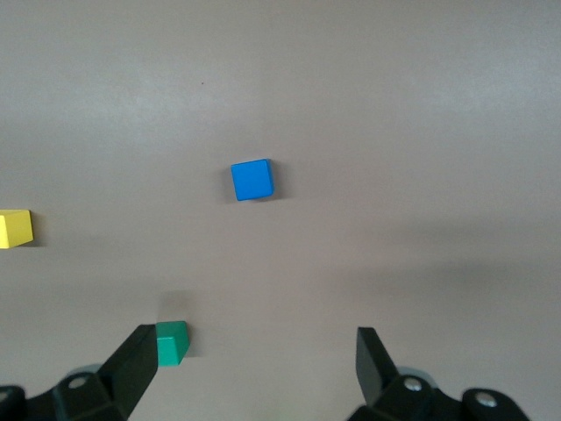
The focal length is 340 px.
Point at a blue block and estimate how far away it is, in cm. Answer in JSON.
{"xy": [252, 180], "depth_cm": 45.3}
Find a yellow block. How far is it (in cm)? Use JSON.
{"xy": [15, 228], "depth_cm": 50.3}
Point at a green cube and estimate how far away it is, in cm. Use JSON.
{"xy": [173, 343], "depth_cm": 51.0}
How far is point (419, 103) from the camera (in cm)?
47.3
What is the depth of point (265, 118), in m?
0.487
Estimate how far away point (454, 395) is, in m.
0.552
